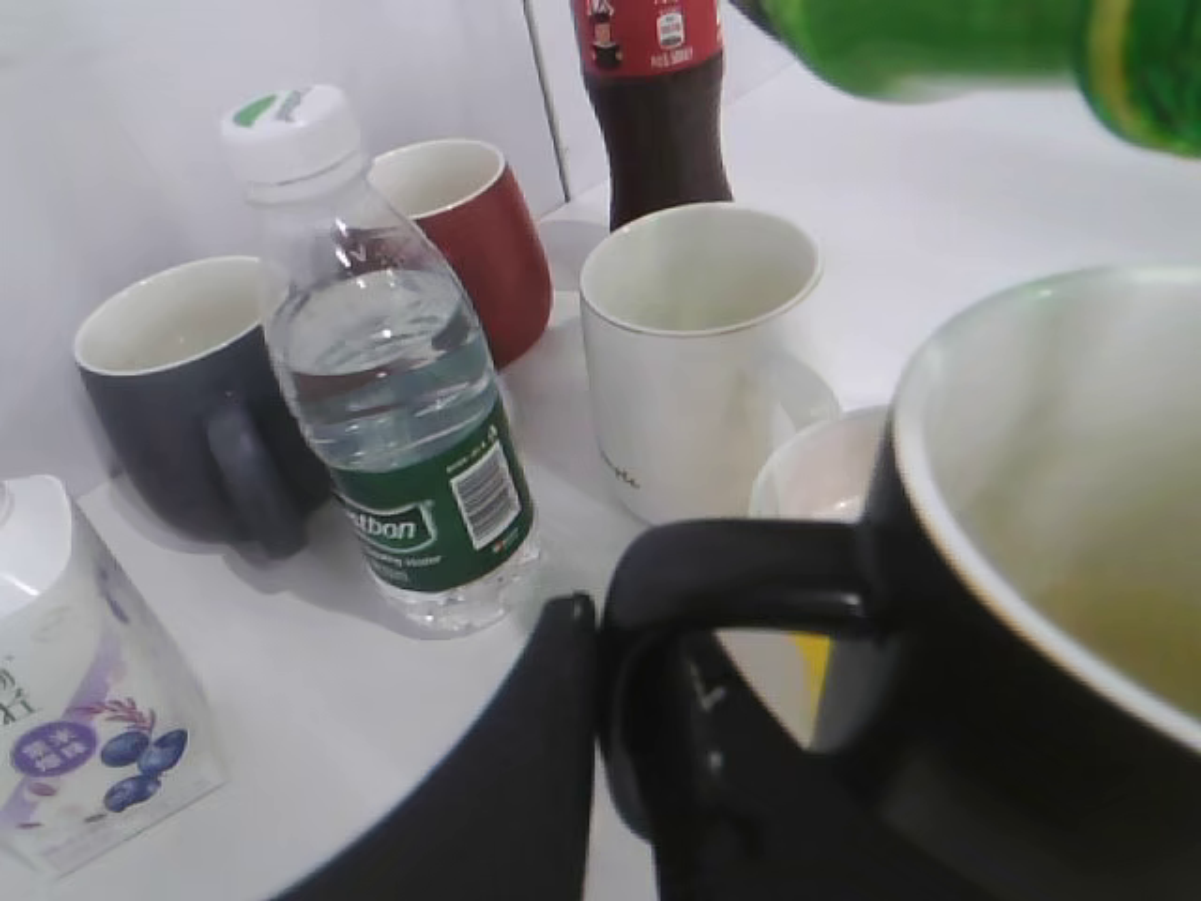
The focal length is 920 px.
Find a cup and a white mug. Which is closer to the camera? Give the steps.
Cup: at (252, 487), depth ≈ 30.6 cm
White mug: at (689, 290), depth ≈ 34.6 cm
Comparison: 30.6 < 34.6
Closer: cup
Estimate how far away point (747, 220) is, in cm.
32.5
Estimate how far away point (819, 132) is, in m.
0.572
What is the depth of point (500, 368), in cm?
43.2
